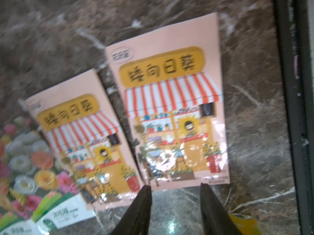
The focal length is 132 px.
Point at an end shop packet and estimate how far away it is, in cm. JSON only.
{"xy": [170, 114], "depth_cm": 14.7}
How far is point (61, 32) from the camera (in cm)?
14.1
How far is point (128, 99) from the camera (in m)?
0.150
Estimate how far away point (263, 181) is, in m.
0.163
